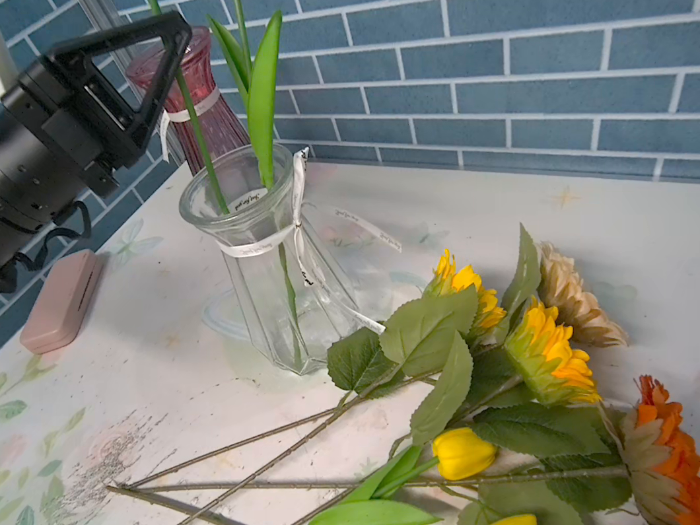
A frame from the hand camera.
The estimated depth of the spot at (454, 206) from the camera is 540 millimetres.
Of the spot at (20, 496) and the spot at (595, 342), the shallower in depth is the spot at (595, 342).
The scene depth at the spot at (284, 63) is 648 millimetres.
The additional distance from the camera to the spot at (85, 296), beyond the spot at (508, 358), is 251 millimetres.
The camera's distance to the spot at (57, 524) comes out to 387 millimetres.
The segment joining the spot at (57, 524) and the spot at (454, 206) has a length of 519 millimetres.
